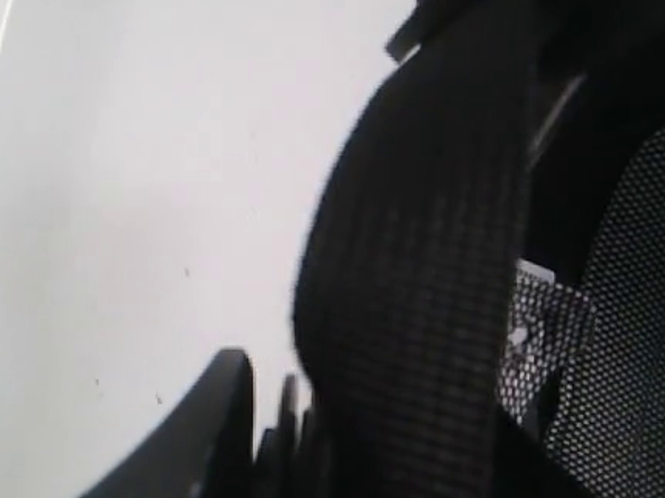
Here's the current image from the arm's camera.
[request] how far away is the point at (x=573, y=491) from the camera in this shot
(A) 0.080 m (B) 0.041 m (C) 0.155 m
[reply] (A) 0.080 m
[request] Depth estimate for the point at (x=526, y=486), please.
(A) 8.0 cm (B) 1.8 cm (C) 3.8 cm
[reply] (A) 8.0 cm
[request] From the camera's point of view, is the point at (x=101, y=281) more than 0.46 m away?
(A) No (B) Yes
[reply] (B) Yes
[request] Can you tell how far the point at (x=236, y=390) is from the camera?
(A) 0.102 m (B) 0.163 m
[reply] (A) 0.102 m
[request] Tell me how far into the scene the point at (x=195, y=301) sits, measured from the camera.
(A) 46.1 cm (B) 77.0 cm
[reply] (B) 77.0 cm
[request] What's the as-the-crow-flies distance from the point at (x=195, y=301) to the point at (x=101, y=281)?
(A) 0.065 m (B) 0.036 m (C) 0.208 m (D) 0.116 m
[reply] (D) 0.116 m
